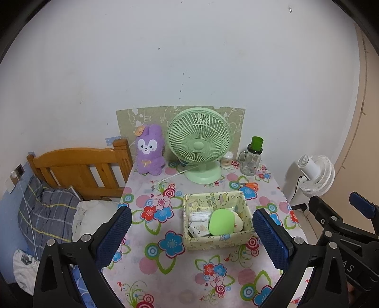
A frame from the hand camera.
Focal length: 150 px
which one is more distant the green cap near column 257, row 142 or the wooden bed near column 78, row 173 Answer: the wooden bed
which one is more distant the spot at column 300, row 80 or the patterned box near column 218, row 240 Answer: the spot at column 300, row 80
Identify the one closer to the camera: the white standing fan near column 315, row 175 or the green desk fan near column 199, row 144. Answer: the green desk fan
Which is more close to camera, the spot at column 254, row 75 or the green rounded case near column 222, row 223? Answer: the green rounded case near column 222, row 223
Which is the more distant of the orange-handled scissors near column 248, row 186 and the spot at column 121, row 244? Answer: the orange-handled scissors near column 248, row 186
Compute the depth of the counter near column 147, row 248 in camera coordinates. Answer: 38.5 centimeters
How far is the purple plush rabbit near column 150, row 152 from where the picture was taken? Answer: 60.6 centimeters
